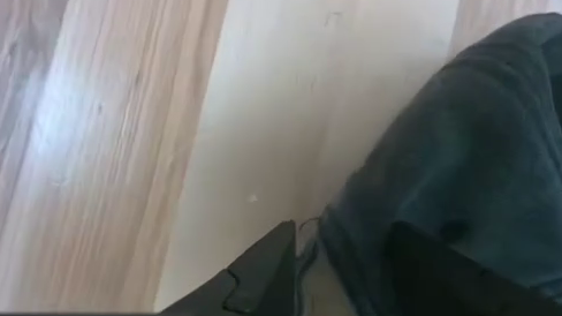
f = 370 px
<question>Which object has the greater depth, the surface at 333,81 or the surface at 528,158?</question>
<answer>the surface at 333,81</answer>
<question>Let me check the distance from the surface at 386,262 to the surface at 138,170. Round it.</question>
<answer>8 centimeters</answer>
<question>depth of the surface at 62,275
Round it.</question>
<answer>11 centimeters</answer>
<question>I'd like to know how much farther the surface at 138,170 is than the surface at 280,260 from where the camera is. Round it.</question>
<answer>4 centimeters</answer>
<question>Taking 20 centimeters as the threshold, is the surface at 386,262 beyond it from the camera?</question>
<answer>nope</answer>
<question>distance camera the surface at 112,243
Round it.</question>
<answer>11 centimeters</answer>
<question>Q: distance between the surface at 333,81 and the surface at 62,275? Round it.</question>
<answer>10 centimeters</answer>
